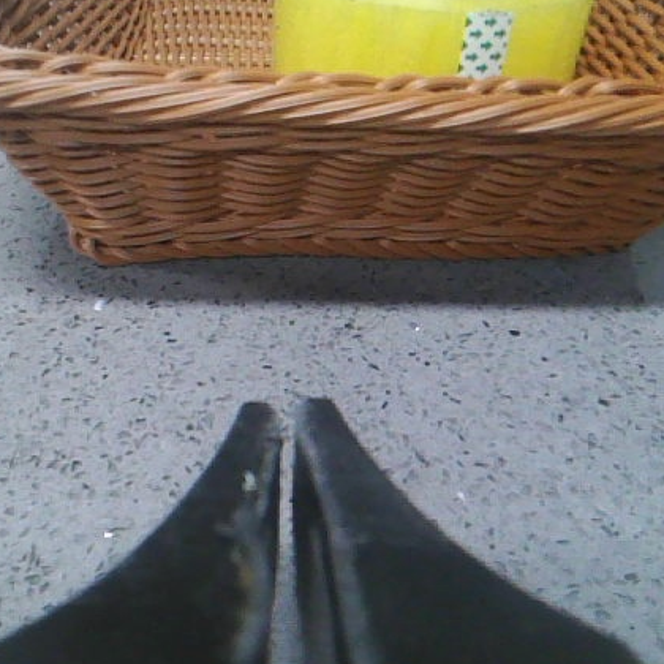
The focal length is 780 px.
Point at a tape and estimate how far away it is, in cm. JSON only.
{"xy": [432, 8], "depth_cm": 23.4}
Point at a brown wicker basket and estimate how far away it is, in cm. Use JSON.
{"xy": [334, 163], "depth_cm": 19.5}
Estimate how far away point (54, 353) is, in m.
0.20
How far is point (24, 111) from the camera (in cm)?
17.0
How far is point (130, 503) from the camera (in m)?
0.16
